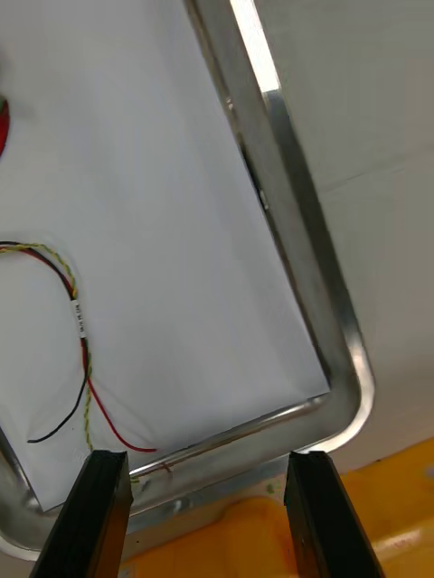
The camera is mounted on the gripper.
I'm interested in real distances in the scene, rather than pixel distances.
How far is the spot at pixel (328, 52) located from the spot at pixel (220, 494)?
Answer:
27.4 centimeters
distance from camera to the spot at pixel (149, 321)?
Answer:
22.6 centimeters
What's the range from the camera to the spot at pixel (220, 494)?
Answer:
22.1 centimeters
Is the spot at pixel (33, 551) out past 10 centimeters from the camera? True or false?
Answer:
true
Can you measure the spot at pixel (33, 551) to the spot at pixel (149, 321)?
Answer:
16.0 centimeters
